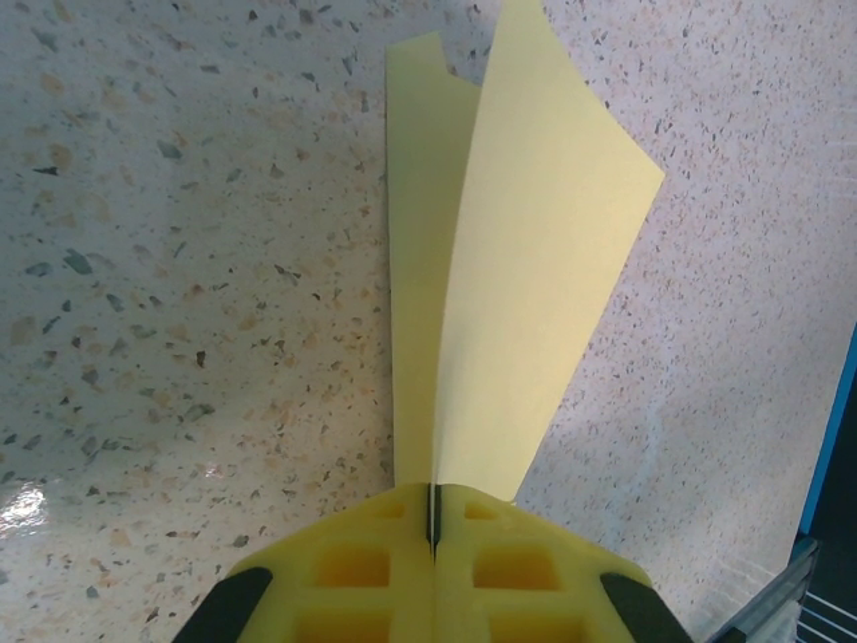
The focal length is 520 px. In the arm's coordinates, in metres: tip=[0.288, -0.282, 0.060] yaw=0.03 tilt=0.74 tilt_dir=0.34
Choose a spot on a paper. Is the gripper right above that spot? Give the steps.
Paper: pixel (540, 217)
Going straight down, the gripper lands at: (305, 417)
Error right in the picture ~ 0.077 m
Error up in the picture ~ 0.047 m
Picture right, in the arm's axes = (cos(yaw), sin(yaw)) = (cos(0.03), sin(0.03)) = (1.000, 0.030)
Picture up, in the arm's axes = (-sin(yaw), cos(yaw)) = (-0.030, 1.000)
Move = error right * picture right + error up * picture up = 0.077 * (1.000, 0.030) + 0.047 * (-0.030, 1.000) = (0.076, 0.049) m
Target = tip + move = (0.288, -0.282) + (0.076, 0.049) = (0.364, -0.233) m
Length of the move = sqrt(0.076**2 + 0.049**2) = 0.090 m
Lined up (within 0.02 m)? 0.090 >= 0.02, so no
